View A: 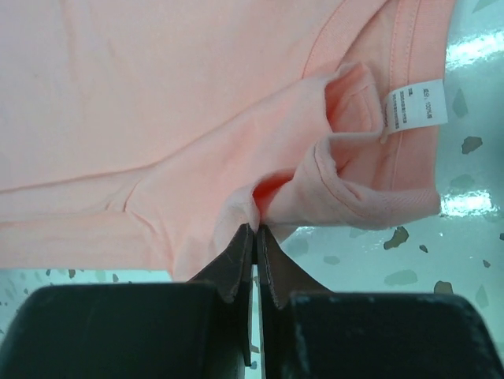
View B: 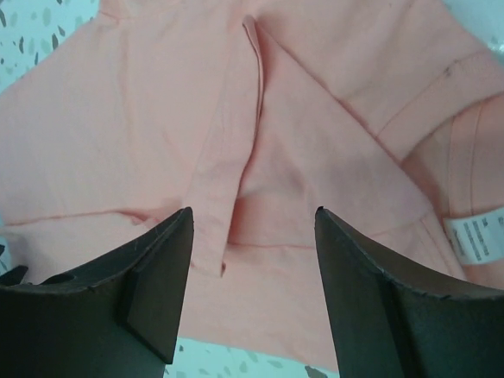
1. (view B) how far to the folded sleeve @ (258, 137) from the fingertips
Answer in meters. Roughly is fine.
The folded sleeve @ (258, 137) sits 0.10 m from the gripper's fingertips.
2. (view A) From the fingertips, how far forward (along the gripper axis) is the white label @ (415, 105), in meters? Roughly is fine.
Only counting the approach direction, the white label @ (415, 105) is forward of the fingertip plane by 0.06 m.
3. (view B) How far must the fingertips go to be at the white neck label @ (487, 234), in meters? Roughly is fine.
From the end effector fingertips to the white neck label @ (487, 234) it is 0.12 m.
